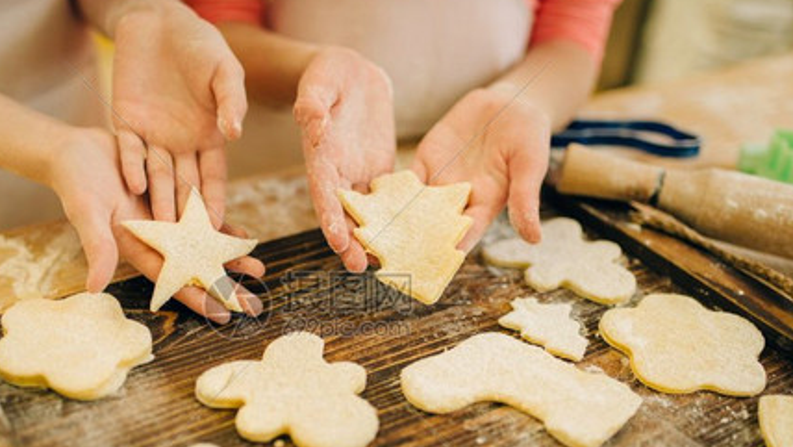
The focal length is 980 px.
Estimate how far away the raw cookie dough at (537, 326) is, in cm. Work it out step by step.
Opposite edges: (510, 304), (588, 343)
Actual size across the line of sight ≈ 4.1 cm
Apparent size = √((588 − 510)² + (343 − 304)²) = 87 px
Depth = focal length × actual size ÷ apparent size = 980 × 4.1 ÷ 87 = 46.2 cm
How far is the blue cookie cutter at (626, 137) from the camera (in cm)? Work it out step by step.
Opposite edges: (555, 133), (702, 145)
Actual size across the line of sight ≈ 9.5 cm
Apparent size = √((702 − 555)² + (145 − 133)²) = 147 px
Depth = focal length × actual size ÷ apparent size = 980 × 9.5 ÷ 147 = 63.3 cm
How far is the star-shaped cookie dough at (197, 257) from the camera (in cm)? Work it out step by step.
Opposite edges: (138, 240), (256, 241)
Actual size across the line of sight ≈ 5.5 cm
Apparent size = √((256 − 138)² + (241 − 240)²) = 118 px
Depth = focal length × actual size ÷ apparent size = 980 × 5.5 ÷ 118 = 45.7 cm
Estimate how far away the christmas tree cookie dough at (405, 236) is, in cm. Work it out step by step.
Opposite edges: (410, 170), (410, 298)
Actual size across the line of sight ≈ 6.2 cm
Apparent size = 298 − 170 = 128 px
Depth = focal length × actual size ÷ apparent size = 980 × 6.2 ÷ 128 = 47.5 cm
